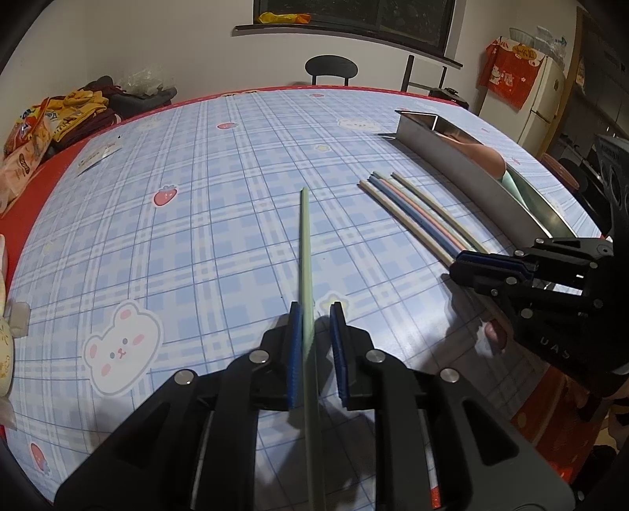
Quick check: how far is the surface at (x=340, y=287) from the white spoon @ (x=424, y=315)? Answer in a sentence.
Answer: I don't see any white spoon in this image.
Work out how far the chair @ (x=331, y=70) is from the camera's viewpoint. Tell me briefly.
Answer: About 893 mm from the camera.
